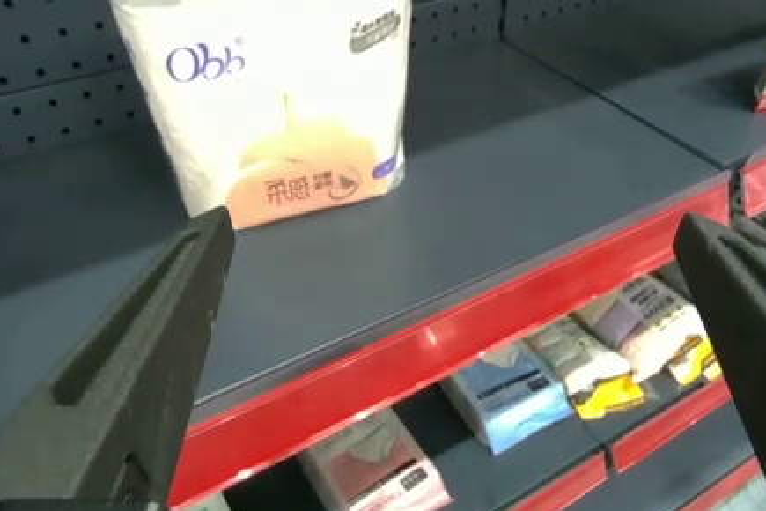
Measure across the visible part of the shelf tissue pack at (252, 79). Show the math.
Physical size ≈ 15.7 cm
Endpoints: (139, 79), (405, 79)
Size in pixels = 405 - 139 = 266 px
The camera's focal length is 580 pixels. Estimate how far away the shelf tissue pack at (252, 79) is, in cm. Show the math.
Distance = focal length · physical size / size in pixels = 580 · 15.7 / 266 = 34.2 cm
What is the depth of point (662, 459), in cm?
111.7
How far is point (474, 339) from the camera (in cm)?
37.1
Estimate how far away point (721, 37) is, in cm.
63.3
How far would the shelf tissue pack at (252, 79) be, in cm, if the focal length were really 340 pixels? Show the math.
Distance = focal length · physical size / size in pixels = 340 · 15.7 / 266 = 20.1 cm
